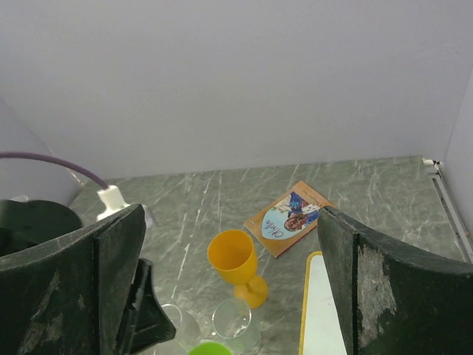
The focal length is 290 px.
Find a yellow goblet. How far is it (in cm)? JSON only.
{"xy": [230, 251], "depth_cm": 55.5}
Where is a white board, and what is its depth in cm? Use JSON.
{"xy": [321, 333], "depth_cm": 46.1}
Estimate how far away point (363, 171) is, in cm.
77.8
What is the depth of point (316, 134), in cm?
77.5
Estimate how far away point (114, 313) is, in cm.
11.4
